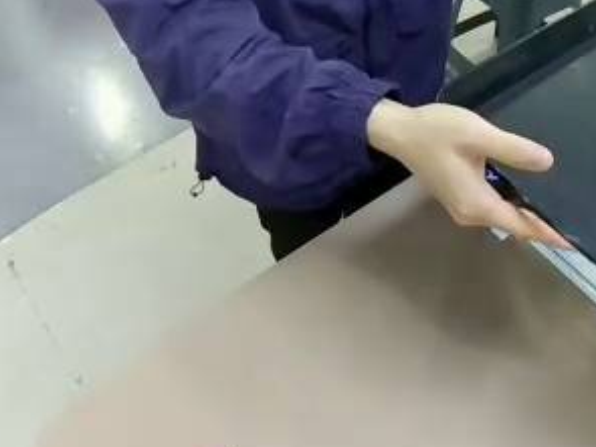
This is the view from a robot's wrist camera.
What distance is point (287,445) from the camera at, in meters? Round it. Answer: ~0.59m
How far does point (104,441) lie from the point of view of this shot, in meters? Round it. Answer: ~0.61m
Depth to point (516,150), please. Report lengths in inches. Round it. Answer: ~19in
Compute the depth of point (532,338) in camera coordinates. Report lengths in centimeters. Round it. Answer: ~63cm
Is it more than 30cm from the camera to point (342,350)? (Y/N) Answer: Y
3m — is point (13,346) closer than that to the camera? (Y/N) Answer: Y
